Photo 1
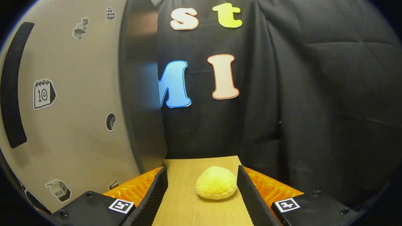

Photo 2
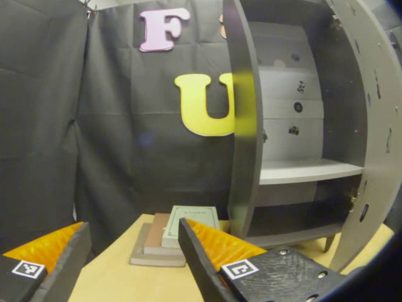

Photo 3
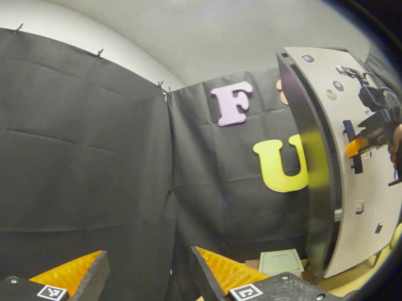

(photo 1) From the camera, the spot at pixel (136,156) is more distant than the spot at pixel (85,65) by 19 cm.
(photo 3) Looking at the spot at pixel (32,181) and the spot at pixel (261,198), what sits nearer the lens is the spot at pixel (32,181).
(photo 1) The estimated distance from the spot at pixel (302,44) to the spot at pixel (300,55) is 7 cm.
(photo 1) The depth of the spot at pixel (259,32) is 76 cm.
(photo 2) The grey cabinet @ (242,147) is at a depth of 61 cm.
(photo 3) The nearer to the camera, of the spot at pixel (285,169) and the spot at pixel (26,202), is the spot at pixel (26,202).
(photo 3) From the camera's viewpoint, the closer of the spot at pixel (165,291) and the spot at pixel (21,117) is the spot at pixel (21,117).
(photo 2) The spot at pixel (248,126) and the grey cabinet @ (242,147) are 10 cm apart.
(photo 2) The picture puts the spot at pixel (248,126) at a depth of 54 cm.
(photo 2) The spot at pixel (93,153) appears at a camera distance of 92 cm.
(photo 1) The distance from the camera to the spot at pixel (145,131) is 47 cm.
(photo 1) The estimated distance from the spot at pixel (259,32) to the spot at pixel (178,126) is 88 cm.
